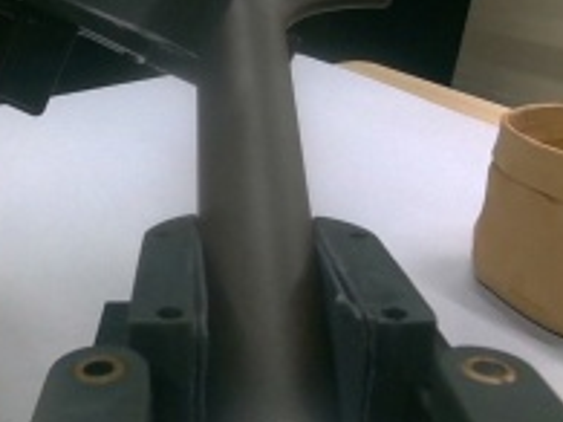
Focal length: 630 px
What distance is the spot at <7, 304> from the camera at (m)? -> ~0.279 m.
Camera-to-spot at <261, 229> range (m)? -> ~0.085 m.
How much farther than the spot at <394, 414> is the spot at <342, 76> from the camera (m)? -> ~0.539 m.
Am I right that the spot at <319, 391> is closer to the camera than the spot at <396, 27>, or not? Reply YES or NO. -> YES.
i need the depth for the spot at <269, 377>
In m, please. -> ~0.072 m.
